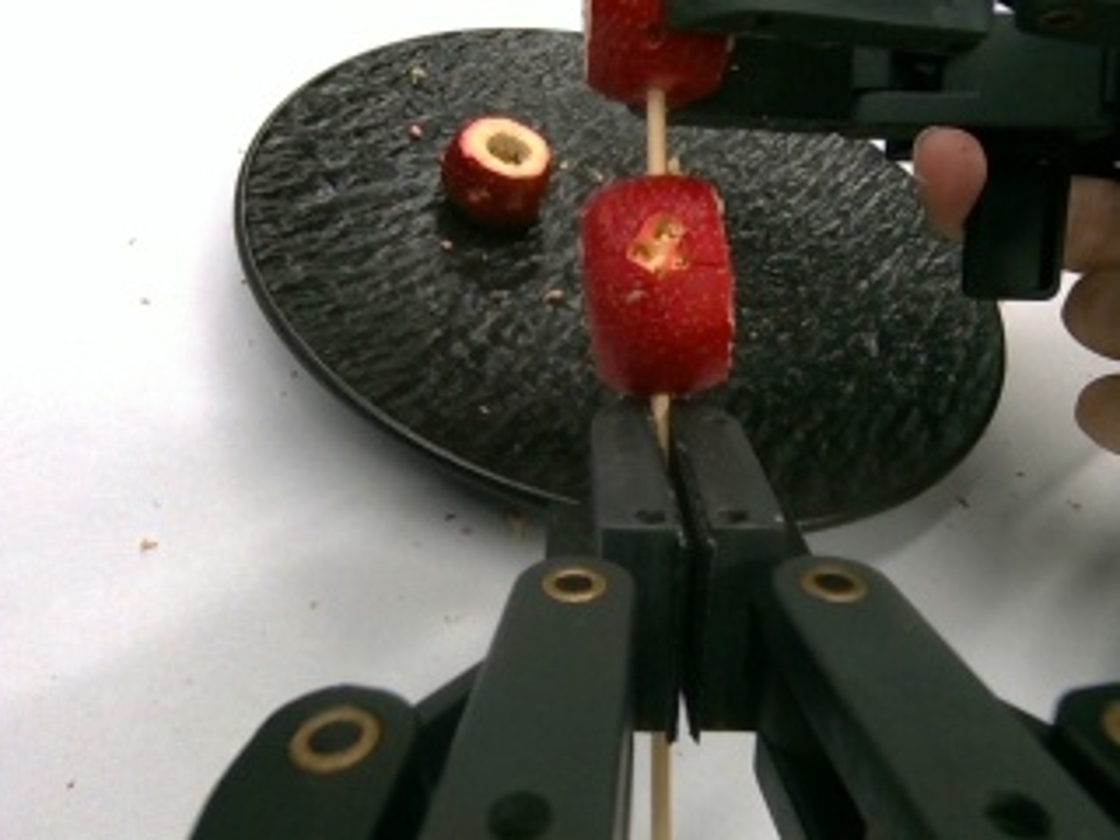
Q: Which way does the round black textured plate at 425,306 need to move relative to the camera to reach the red slice at 656,250, farther or closer?
(A) closer (B) farther
A: (A)
Q: I'm trying to figure out the layout here. Is the red slice at 656,250 on the left or the right of the round black textured plate at 425,306 in the photo?
(A) right (B) left
A: (A)
Q: From what you can see, is the red slice at 656,250 too wide to fit between fingers opened to 3.9 cm?
(A) No (B) Yes
A: (A)
